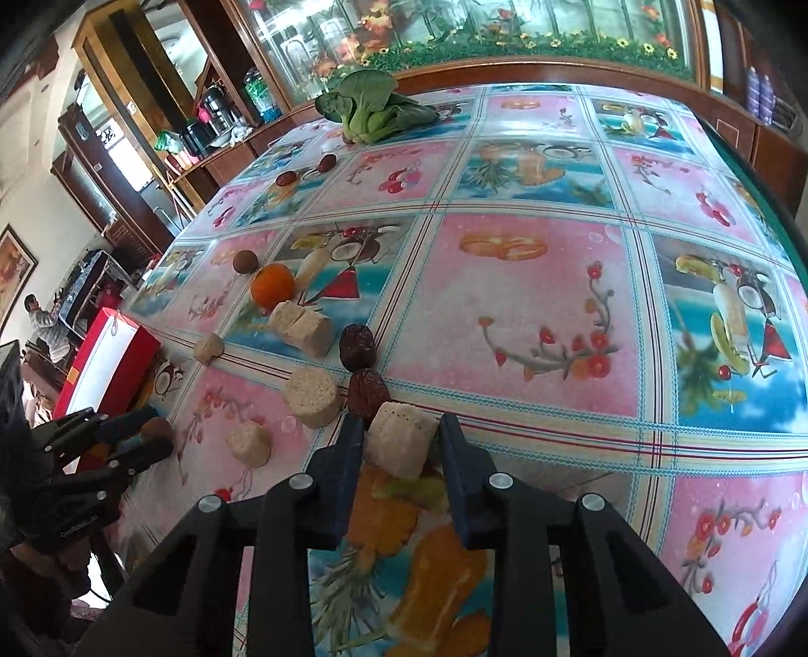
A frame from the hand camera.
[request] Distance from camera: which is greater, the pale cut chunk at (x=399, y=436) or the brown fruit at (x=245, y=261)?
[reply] brown fruit
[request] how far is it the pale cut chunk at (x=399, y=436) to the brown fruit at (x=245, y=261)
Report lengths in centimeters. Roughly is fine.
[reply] 22
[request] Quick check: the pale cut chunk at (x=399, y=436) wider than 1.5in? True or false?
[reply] False
